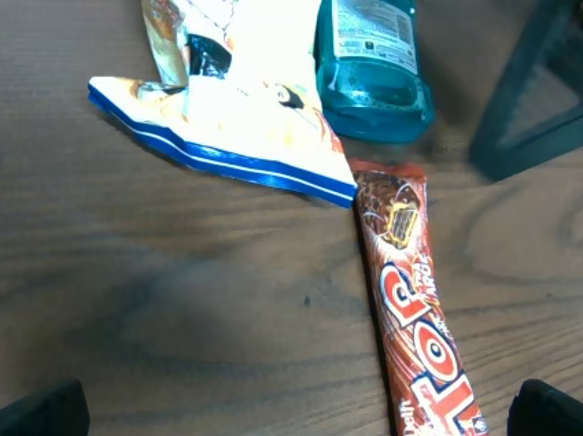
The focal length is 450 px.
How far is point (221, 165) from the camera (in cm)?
23.1
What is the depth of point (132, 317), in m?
0.21
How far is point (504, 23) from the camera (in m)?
0.39
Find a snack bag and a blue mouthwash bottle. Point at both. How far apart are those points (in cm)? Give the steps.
Snack bag: pixel (228, 117), depth ≈ 21.6 cm
Blue mouthwash bottle: pixel (377, 103), depth ≈ 26.4 cm
Difference in the image plane ≈ 8.4 cm
Depth difference = 26.4 − 21.6 = 4.8 cm
Straight-line distance = √(difference in the image plane² + depth difference²) = √(8.4² + 4.8²) = 9.7 cm
